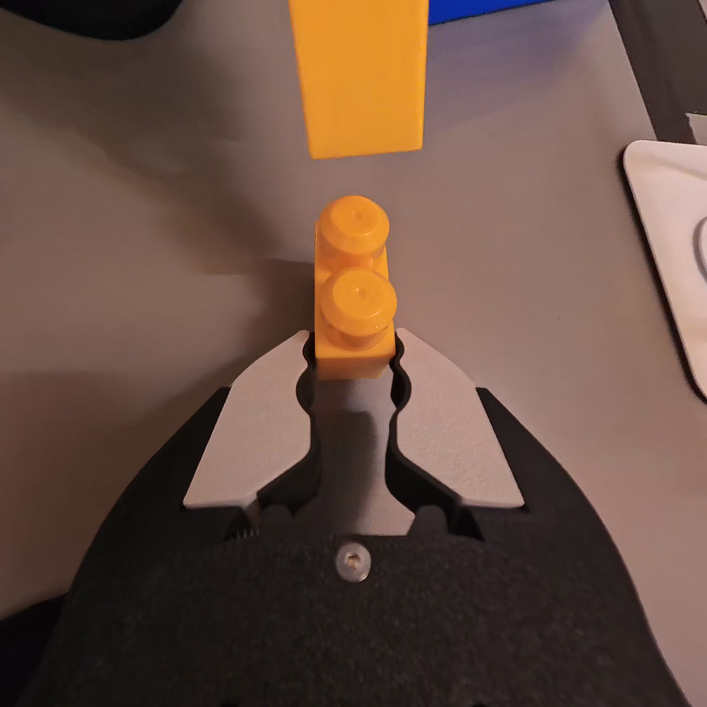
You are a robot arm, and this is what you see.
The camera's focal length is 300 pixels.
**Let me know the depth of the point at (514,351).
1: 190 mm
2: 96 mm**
1

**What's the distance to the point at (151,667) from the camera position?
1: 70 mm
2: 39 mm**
2

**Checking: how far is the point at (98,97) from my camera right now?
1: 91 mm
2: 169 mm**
2

